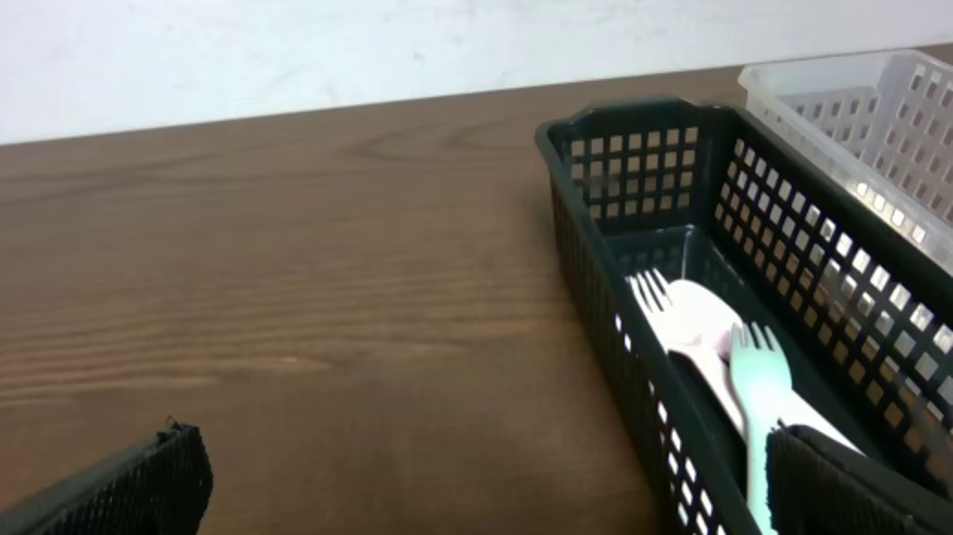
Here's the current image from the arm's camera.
Of the two candidates, the black basket at (686, 193) and the white basket at (935, 143), the one nearest the TCP is the black basket.
